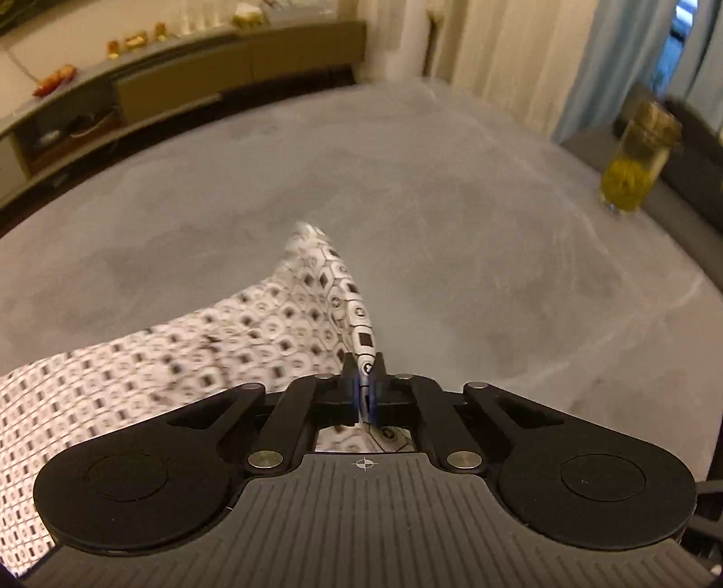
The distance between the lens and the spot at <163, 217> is 26 centimetres.
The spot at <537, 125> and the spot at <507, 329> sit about 170 centimetres from each other.
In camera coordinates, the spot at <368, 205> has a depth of 29 centimetres.
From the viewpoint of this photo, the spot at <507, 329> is 22 centimetres away.
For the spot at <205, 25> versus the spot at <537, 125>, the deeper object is the spot at <537, 125>.
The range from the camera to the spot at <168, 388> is 15 centimetres.
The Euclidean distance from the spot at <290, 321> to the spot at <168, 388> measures 8 centimetres.
